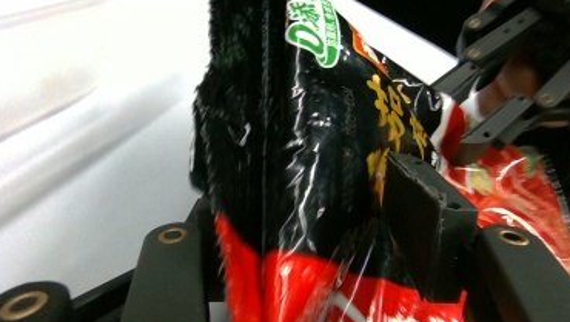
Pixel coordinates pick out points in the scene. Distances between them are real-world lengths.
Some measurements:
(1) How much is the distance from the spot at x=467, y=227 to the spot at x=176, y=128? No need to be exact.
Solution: 13 centimeters
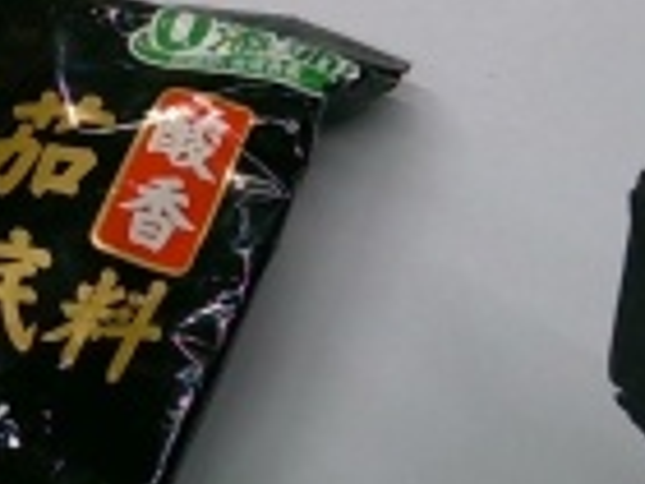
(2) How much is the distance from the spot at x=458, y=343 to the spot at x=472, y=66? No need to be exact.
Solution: 7 centimeters
